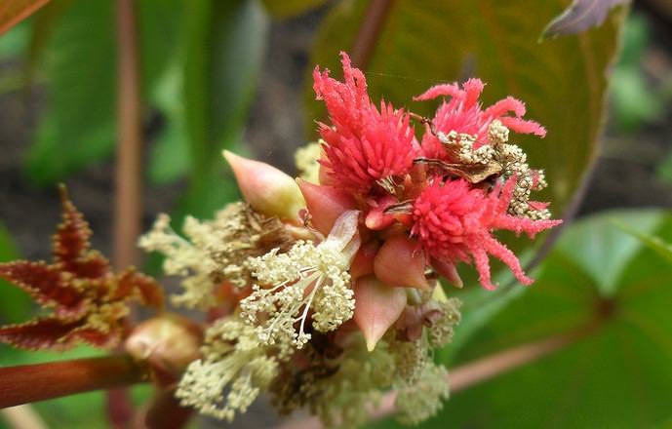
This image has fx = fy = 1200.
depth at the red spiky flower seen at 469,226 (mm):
138
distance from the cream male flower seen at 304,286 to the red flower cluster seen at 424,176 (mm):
20
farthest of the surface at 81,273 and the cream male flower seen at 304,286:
surface at 81,273
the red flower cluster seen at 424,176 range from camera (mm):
145
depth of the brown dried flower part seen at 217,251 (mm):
161
